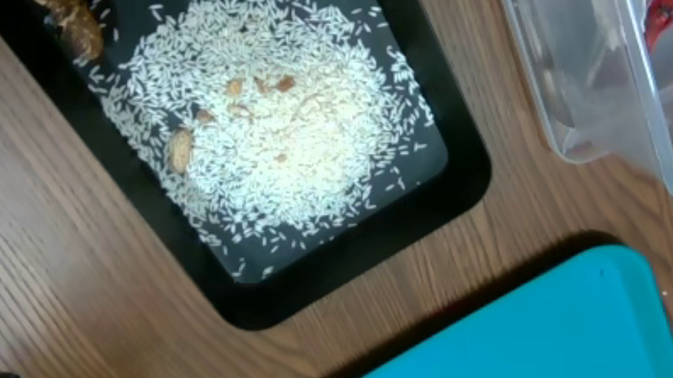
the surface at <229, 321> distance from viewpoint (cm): 34.5
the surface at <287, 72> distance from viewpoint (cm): 32.1
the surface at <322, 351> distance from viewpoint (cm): 40.0
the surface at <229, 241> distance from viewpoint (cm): 35.1
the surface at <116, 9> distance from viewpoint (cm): 28.8
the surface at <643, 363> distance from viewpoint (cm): 47.5
